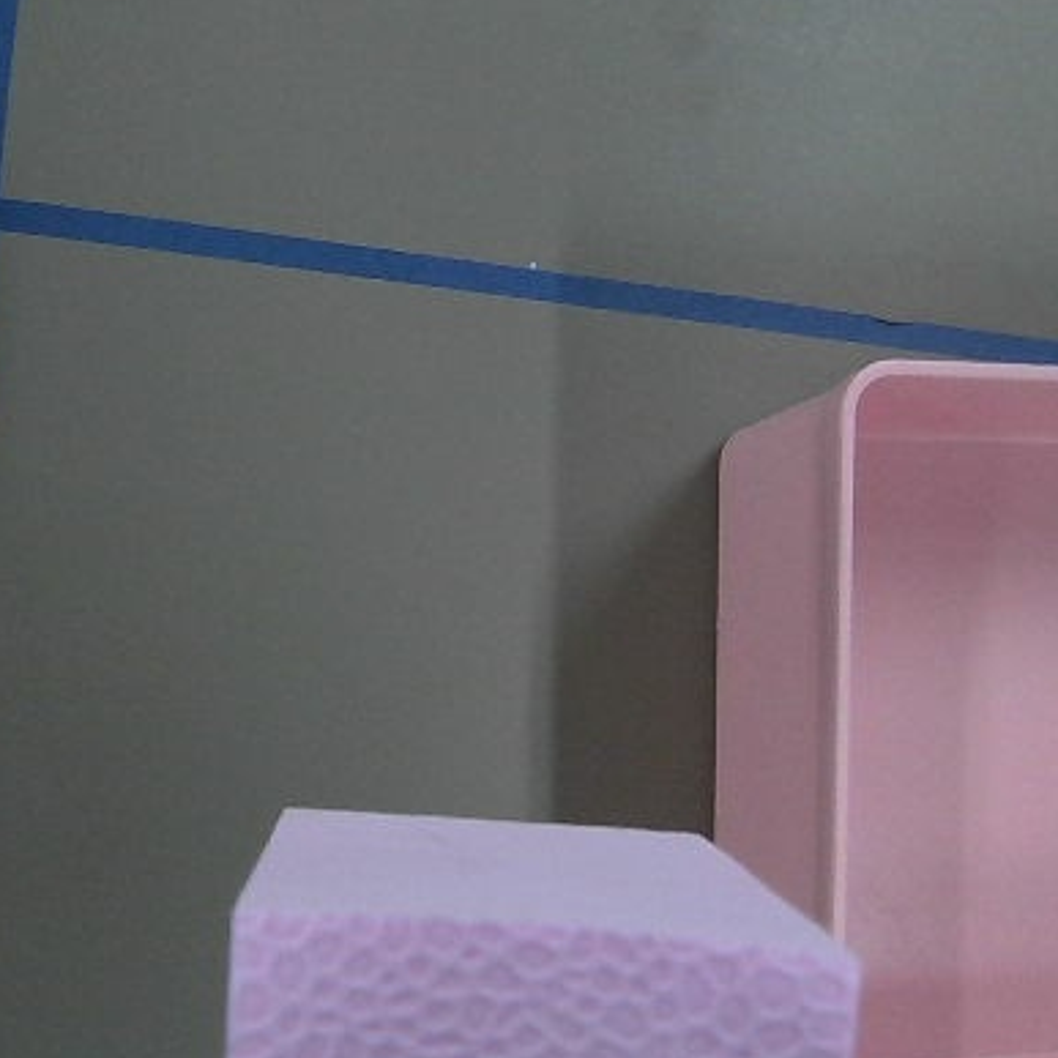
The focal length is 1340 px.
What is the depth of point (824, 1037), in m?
0.11
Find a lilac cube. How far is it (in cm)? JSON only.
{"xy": [485, 1010], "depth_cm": 11.5}
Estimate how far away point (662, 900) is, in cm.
12.4
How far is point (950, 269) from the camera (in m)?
0.47
